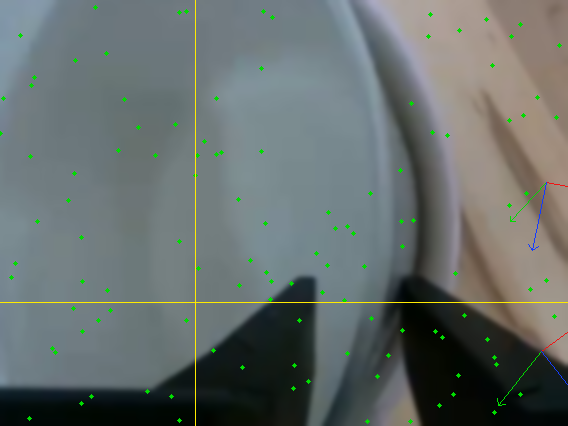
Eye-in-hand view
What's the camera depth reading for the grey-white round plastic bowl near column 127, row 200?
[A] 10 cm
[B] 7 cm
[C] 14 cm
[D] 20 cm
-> [D]
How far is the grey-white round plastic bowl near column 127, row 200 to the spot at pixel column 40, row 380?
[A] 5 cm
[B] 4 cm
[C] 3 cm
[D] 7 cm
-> [D]
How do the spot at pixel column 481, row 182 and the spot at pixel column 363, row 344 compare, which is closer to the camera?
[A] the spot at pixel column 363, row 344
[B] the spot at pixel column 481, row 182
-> [A]
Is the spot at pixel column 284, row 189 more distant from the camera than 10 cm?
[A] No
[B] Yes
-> [B]
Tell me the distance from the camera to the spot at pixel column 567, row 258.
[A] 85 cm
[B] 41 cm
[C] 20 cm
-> [C]
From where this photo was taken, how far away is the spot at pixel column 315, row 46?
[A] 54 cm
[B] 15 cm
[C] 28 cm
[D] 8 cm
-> [B]
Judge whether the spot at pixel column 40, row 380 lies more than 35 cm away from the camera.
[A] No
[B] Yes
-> [A]
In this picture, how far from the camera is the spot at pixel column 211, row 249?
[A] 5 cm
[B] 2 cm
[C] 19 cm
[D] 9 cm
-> [C]
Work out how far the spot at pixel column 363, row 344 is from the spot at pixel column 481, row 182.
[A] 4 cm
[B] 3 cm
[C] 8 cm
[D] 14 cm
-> [D]
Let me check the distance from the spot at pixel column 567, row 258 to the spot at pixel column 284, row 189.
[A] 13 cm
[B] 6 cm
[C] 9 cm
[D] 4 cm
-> [A]
